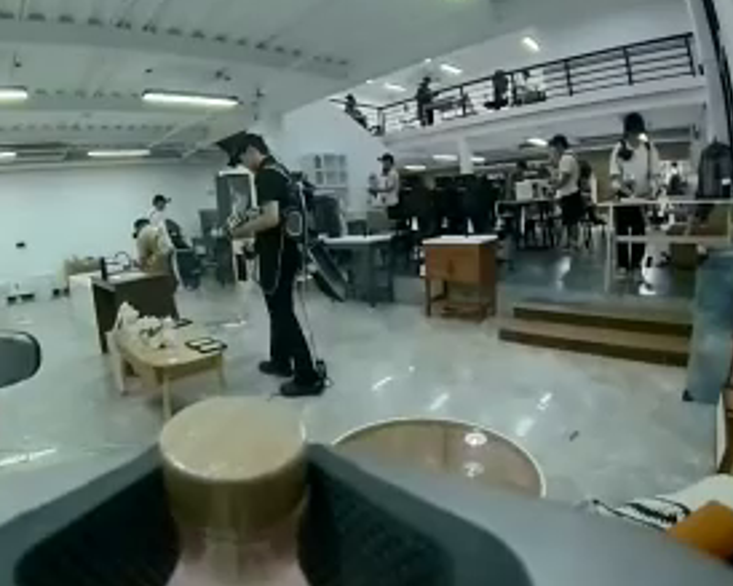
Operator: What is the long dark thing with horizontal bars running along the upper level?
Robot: A balcony railing
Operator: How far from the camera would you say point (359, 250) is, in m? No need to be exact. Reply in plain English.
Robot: Point (359, 250) sits about 4.8 metres away.
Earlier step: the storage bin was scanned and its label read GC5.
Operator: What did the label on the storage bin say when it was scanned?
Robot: GC5
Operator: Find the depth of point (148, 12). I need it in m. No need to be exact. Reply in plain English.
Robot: Around 2.3 metres.
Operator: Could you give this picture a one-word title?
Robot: Workshop
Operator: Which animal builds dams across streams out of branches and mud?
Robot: The beaver
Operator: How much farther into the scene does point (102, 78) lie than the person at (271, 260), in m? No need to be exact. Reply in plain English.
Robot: Roughly 0.8 metres.
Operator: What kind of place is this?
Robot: It is a large, bright indoor hall with a shiny floor and an upper balcony.
